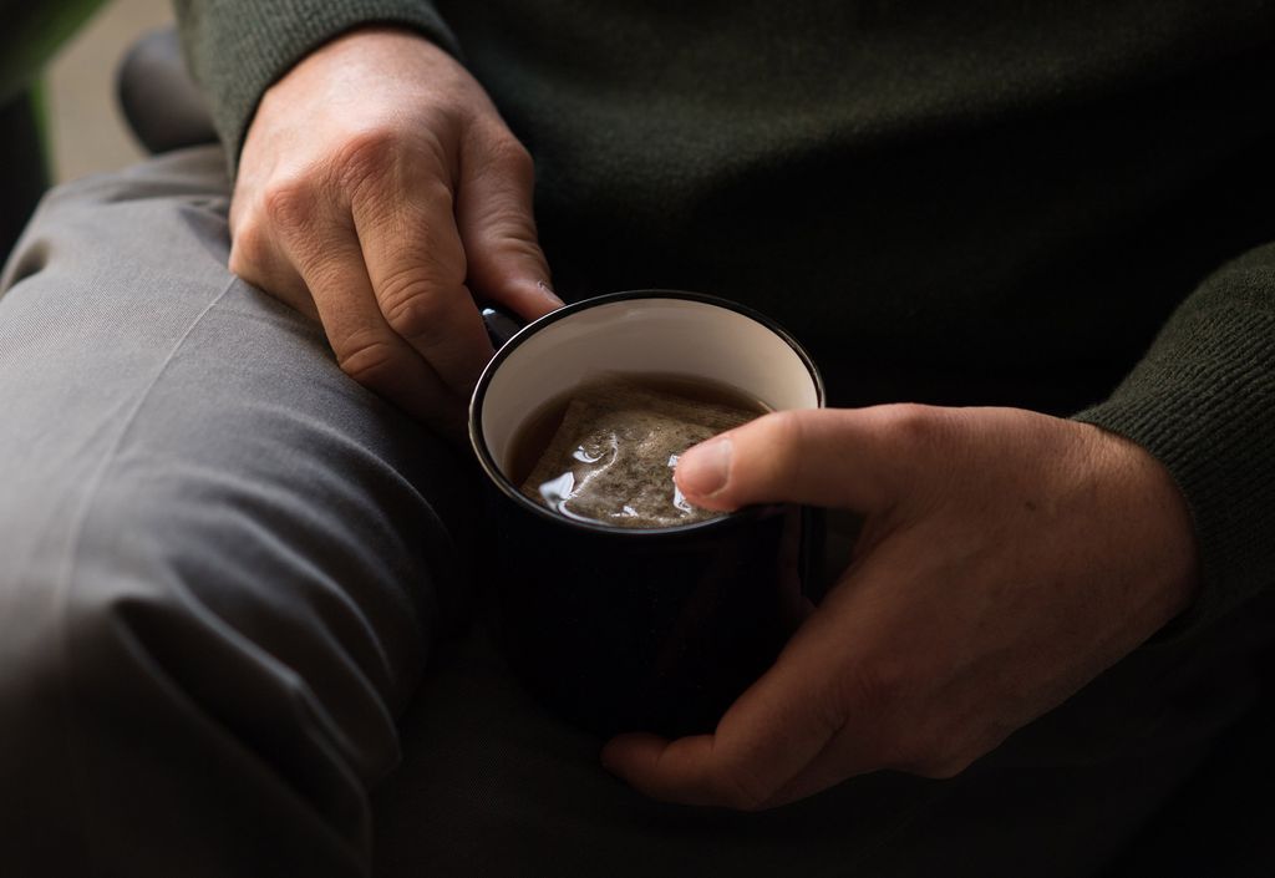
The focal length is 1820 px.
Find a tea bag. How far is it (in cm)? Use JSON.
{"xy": [628, 456], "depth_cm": 44.2}
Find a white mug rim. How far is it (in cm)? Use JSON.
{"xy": [579, 308], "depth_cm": 45.9}
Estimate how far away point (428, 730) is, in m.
0.47
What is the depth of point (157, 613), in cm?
38.3
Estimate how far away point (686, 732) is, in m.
0.46
